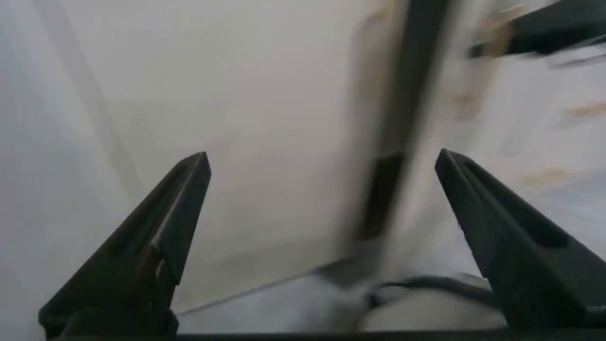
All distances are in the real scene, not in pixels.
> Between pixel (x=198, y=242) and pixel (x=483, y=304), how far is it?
I get 54.6 cm.
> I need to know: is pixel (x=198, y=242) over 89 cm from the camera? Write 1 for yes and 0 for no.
0
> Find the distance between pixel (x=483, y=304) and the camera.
Somewhere near 56.3 cm.
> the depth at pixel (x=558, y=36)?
Roughly 35.2 cm from the viewpoint.
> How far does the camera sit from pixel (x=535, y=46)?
37.3 cm, roughly.
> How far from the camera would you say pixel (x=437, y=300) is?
57.1 cm, roughly.
